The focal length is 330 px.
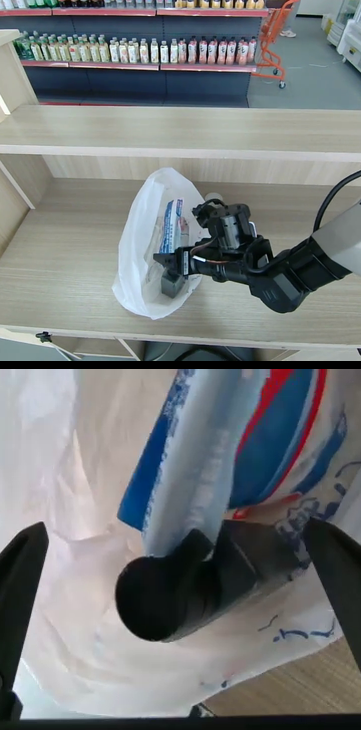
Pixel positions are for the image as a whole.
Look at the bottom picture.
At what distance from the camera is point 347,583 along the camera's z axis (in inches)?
3.76

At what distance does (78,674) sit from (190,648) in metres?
0.07

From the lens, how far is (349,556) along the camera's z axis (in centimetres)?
9.4

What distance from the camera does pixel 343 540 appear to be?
0.334 ft

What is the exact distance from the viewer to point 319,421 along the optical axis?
0.586ft

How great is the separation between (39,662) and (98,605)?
0.151ft

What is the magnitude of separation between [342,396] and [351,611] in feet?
0.44

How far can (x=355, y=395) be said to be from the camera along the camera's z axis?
17.9 cm

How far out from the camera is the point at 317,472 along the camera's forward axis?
0.19m

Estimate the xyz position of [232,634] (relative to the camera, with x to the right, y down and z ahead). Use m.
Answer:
(0.029, 0.048, 0.189)

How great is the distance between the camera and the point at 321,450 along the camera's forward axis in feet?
0.60

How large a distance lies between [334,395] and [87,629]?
185 millimetres

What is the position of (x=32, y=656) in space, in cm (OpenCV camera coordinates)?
(-8.5, 6.2, 18.1)

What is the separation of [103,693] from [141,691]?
0.073 feet

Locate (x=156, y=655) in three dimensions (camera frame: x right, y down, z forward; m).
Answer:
(-0.014, 0.064, 0.198)

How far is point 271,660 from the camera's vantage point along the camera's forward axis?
0.16m

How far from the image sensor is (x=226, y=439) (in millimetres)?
107
